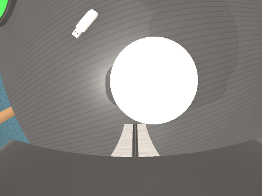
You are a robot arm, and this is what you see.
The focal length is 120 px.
Query: Between pixel column 9, row 138 and the bowl at column 153, row 80, which is at greater depth?
Result: Pixel column 9, row 138
Query: From this vantage point, how far off is the USB stick at column 85, row 23? Roughly is fine.
Result: 14 cm
Query: depth from camera for pixel column 201, row 38
Roughly is fine.
Result: 15 cm
Query: Depth-wise, which is further back, pixel column 122, row 32 or pixel column 46, row 140?
Result: Pixel column 46, row 140
